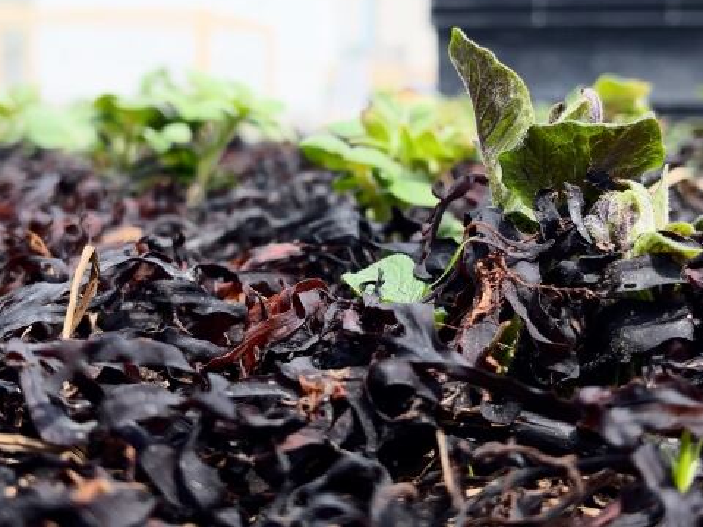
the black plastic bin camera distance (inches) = 62.3
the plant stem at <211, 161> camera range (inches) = 35.2
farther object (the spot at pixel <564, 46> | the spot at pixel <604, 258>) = spot at pixel <564, 46>
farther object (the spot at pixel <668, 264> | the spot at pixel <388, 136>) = spot at pixel <388, 136>
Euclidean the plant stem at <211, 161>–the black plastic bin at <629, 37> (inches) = 32.5
